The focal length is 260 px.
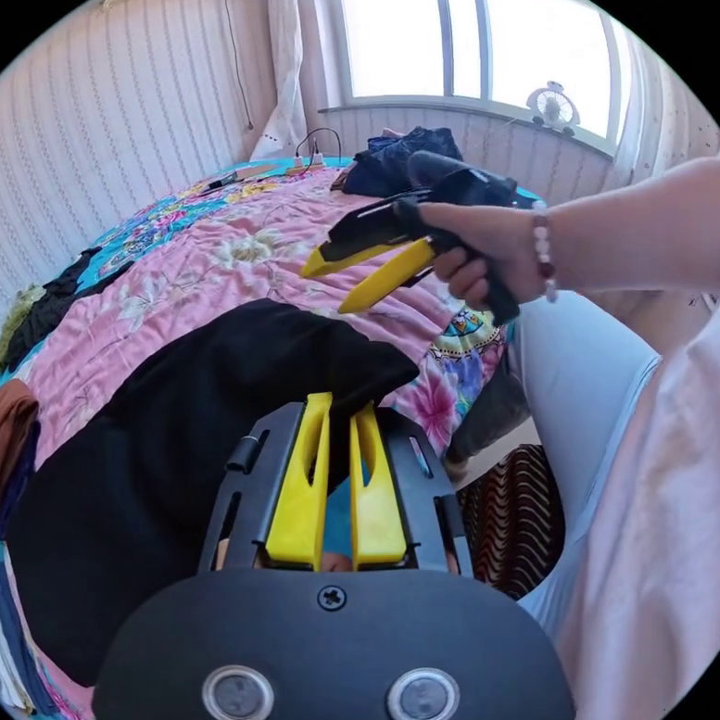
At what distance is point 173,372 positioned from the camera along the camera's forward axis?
25.0 cm

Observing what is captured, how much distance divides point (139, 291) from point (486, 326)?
2.254 feet

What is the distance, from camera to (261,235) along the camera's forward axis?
556mm

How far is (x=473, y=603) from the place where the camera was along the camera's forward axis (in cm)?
3.7

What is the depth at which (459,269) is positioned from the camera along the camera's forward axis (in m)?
0.188

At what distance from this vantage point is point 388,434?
9.7cm

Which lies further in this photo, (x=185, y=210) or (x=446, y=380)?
(x=185, y=210)

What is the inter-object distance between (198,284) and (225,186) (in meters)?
1.021

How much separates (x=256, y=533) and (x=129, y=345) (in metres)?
0.480

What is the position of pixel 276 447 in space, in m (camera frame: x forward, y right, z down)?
(0.085, -0.029, 0.030)

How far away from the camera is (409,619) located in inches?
1.38

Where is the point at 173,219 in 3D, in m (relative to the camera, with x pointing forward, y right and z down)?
(0.841, -0.760, -0.622)

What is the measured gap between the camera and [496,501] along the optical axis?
0.301m

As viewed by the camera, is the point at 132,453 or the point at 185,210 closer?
the point at 132,453

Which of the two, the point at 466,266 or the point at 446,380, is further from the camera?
the point at 446,380

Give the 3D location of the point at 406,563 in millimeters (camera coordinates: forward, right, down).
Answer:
(55, 13, 53)

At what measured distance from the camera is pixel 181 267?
0.505 metres

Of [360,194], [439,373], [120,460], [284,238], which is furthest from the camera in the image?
[360,194]

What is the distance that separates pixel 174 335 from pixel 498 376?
589 millimetres

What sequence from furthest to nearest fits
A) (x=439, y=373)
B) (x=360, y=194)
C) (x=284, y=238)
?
1. (x=360, y=194)
2. (x=284, y=238)
3. (x=439, y=373)

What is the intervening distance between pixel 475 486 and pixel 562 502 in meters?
0.197

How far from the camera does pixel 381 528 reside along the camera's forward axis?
0.062 m
